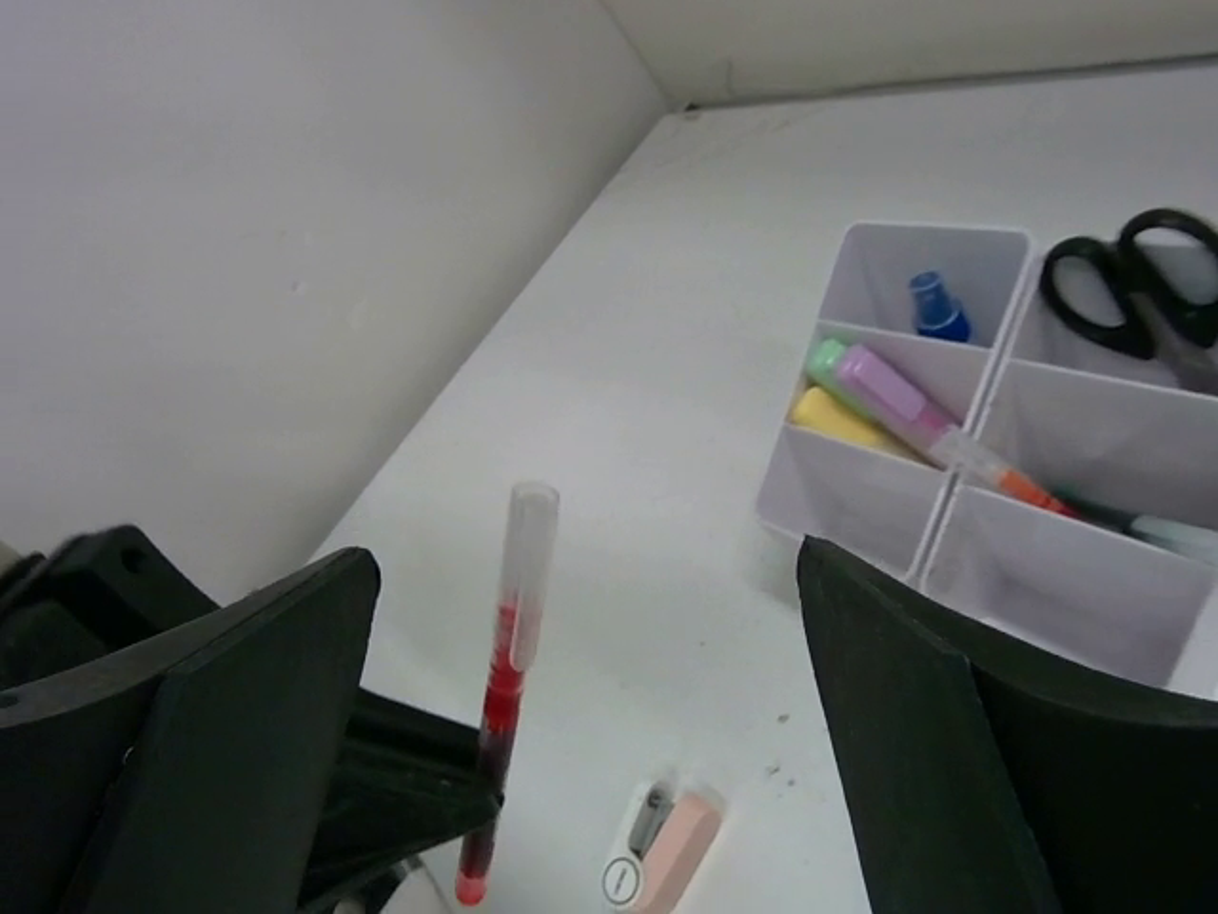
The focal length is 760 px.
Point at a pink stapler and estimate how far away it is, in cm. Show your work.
Location: (670, 848)
Edges: (625, 832), (698, 865)
Apparent size = sqrt((698 - 625)**2 + (865 - 832)**2) = 80 px
Actual size ~ 3.9 cm
Distance = focal length * actual size / apparent size = 760 * 3.9 / 80 = 37.0 cm
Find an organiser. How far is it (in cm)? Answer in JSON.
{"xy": [866, 524], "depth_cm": 41.0}
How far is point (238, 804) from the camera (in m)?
0.10
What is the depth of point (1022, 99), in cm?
54.7
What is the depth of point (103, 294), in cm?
63.7
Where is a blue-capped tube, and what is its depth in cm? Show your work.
Location: (929, 305)
Edges: (914, 310), (961, 304)
Apparent size = sqrt((961 - 914)**2 + (310 - 304)**2) = 47 px
Actual size ~ 2.1 cm
Distance = focal length * actual size / apparent size = 760 * 2.1 / 47 = 34.0 cm
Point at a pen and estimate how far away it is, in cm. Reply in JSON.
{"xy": [499, 676], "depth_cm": 18.4}
